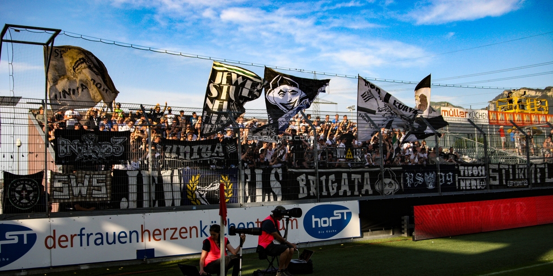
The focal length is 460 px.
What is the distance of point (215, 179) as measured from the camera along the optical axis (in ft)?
36.0

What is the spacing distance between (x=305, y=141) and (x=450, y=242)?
4610mm

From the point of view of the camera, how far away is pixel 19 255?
8961 mm

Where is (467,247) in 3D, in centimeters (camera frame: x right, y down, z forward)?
(463, 266, 1126)

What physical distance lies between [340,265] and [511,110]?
2468 centimetres

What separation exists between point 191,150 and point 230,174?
114 centimetres

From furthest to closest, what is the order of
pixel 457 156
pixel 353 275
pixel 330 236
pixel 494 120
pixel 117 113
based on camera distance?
1. pixel 494 120
2. pixel 457 156
3. pixel 330 236
4. pixel 117 113
5. pixel 353 275

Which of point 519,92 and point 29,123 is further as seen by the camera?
point 519,92

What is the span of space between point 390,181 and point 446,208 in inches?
68.0

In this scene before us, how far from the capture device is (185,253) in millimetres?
10406

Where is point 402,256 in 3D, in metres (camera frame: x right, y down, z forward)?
(2.79, 2.63, 10.26)

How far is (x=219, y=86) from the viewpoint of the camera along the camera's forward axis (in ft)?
43.0

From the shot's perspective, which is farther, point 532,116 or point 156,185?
point 532,116

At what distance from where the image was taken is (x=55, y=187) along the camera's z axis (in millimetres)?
9414

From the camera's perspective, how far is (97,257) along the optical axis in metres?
9.55

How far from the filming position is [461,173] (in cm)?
1511

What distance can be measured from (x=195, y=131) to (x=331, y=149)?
13.0ft

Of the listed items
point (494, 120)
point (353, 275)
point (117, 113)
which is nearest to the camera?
point (353, 275)

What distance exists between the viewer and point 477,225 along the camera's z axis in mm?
13898

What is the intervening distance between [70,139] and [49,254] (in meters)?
2.31

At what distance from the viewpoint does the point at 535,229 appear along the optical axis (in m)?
14.4

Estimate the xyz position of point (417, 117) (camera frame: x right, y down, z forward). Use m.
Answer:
(4.50, -0.66, 14.74)

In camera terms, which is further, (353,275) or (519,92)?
(519,92)
